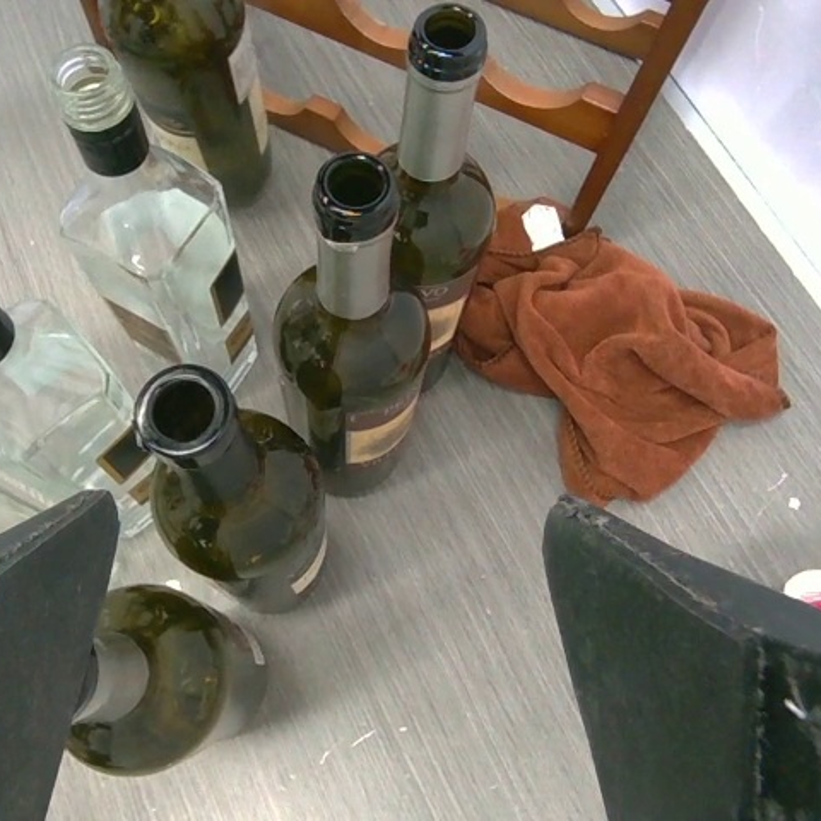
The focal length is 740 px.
Query: Would tapping the orange cloth at pixel x=652, y=354 from the left move it closer to the middle of the image?
Result: no
Query: Swinging the camera right or left would put the rack at pixel x=590, y=115 closer to the centre of view. Which is it?
Result: right
